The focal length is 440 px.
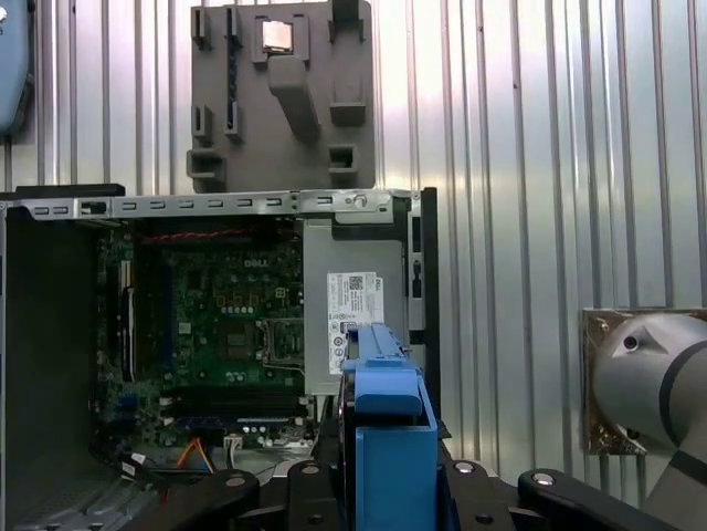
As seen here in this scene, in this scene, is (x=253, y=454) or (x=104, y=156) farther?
(x=104, y=156)

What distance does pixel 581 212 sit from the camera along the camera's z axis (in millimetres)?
492

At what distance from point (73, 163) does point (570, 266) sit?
0.59 metres

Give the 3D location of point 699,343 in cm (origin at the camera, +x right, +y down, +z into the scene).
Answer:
(31.3, 6.5, 38.9)

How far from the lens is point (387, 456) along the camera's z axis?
115 millimetres

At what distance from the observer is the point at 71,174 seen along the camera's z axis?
0.51 m

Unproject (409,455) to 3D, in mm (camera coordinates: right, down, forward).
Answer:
(15, 49, 115)

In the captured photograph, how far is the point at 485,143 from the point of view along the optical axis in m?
0.50

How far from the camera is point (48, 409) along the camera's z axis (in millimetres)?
394

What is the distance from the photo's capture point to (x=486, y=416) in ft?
1.60

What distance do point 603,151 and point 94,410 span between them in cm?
63.7

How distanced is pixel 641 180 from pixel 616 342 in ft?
0.61

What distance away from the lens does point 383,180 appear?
1.640 feet

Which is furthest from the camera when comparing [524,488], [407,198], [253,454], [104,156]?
[104,156]

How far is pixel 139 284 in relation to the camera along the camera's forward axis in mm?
421

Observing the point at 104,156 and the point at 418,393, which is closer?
the point at 418,393

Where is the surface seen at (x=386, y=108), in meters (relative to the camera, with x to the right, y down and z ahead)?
(0.040, -0.185, 0.503)

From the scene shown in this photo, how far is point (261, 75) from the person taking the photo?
0.50m

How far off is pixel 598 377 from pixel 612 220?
17.5 centimetres

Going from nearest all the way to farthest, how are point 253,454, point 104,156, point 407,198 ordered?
point 407,198 < point 253,454 < point 104,156

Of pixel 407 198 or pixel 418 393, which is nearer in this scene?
pixel 418 393

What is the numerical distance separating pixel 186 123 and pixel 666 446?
0.61 m
